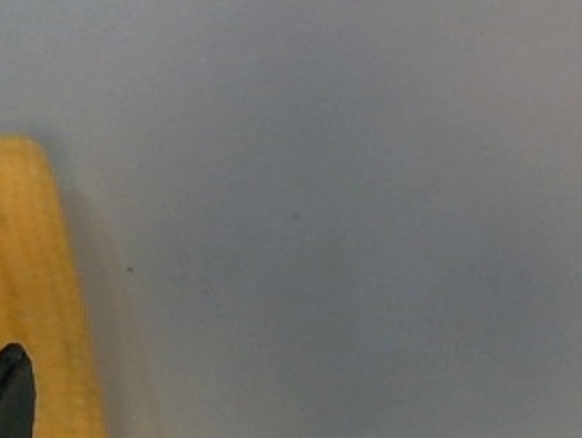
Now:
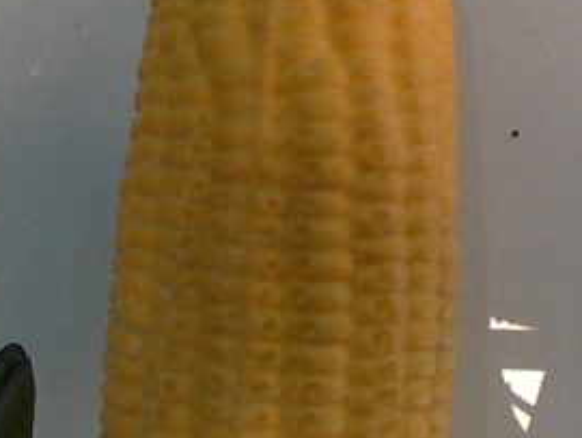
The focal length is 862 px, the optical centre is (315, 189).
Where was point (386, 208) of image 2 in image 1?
[22, 305]
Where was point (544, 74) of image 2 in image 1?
[144, 235]
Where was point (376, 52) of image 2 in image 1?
[8, 245]
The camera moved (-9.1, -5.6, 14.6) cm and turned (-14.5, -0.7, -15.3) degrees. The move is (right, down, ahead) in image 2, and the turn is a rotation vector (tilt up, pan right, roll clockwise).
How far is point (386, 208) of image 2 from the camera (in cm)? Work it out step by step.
Match in image 1: (22, 305)
Lens distortion: small
With the camera's turn undone = (22, 305) rotated by (14.5, 0.7, 15.3) degrees = (40, 7)
Parallax in x = 40 - 386 = -346 px
Pixels from centre = 40 - 315 = -275 px
Depth = (focal length · move right - pixels from centre · move ahead) / parallax = (862 · (-9.1) - (-275) · 14.6) / (-346) = (-7844.2 - (-4015)) / (-346) = -3829.2 / (-346) = 11.1 cm
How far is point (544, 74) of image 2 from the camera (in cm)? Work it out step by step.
Match in image 1: (144, 235)
Lens distortion: small
With the camera's turn undone = (144, 235) rotated by (14.5, 0.7, 15.3) degrees = (174, -30)
Parallax in x = 174 - 544 = -370 px
Pixels from centre = 174 - 315 = -141 px
Depth = (focal length · move right - pixels from centre · move ahead) / parallax = (862 · (-9.1) - (-141) · 14.6) / (-370) = (-7844.2 - (-2058.6)) / (-370) = -5785.6 / (-370) = 15.6 cm
